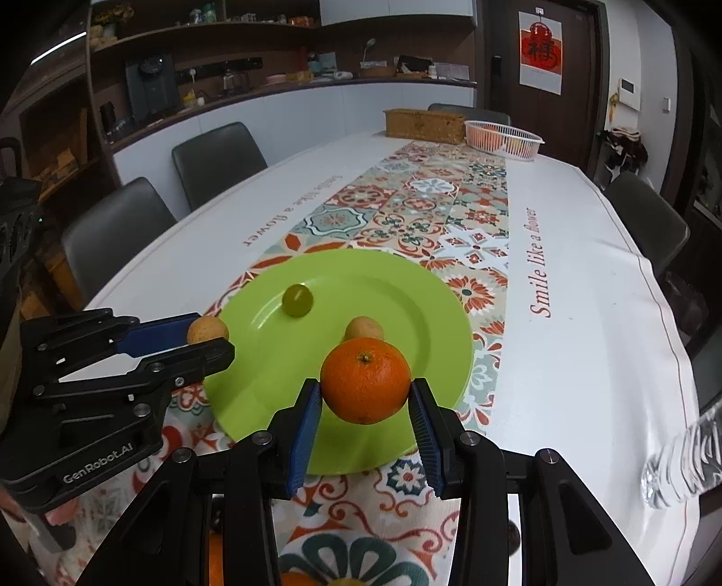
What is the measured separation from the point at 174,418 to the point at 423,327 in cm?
22.6

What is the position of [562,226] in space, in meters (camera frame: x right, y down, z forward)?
(0.328, -0.140, 0.362)

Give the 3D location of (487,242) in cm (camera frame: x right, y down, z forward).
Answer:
(15.7, -8.8, 32.7)

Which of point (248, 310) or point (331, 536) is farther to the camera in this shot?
point (248, 310)

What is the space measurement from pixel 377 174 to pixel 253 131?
926mm

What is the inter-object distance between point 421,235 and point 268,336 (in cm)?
22.2

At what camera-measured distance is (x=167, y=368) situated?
0.098 metres

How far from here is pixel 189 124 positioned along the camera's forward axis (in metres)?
0.728

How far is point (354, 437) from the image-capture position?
0.528ft

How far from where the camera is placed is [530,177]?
1.729 ft

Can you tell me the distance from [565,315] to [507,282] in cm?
7.4

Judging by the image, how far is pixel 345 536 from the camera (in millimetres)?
127

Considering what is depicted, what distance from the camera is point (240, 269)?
0.317 m

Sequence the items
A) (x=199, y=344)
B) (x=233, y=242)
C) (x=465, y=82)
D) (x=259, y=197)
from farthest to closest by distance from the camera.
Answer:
(x=465, y=82) → (x=259, y=197) → (x=233, y=242) → (x=199, y=344)

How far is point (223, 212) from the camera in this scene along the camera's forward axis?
0.456 meters

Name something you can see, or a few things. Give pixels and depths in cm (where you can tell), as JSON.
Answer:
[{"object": "grape", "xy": [297, 299], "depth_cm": 23.9}, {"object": "clear water bottle", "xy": [681, 459]}, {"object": "plate", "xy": [406, 288], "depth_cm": 25.2}]

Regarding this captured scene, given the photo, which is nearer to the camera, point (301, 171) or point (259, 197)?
point (259, 197)

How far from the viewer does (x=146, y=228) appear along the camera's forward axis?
62.4 cm
